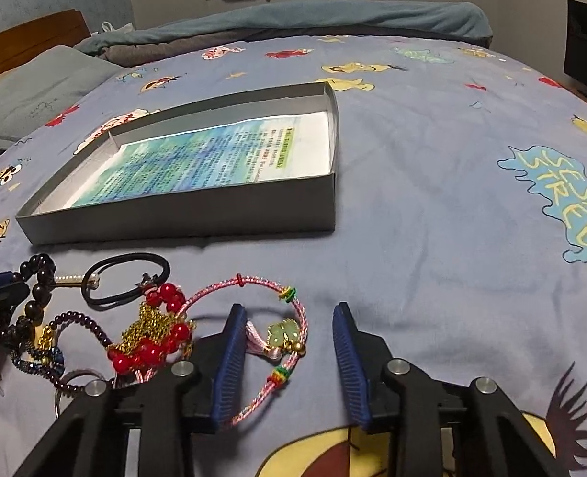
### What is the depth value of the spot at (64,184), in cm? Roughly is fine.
~26 centimetres

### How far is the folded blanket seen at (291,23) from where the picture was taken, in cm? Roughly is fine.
~90 centimetres

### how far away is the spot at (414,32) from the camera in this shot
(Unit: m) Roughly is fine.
~0.83 metres

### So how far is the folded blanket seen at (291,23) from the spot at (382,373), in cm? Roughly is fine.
~119 centimetres

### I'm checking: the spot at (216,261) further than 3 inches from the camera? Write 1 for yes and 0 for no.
1

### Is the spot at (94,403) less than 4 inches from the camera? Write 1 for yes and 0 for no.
1

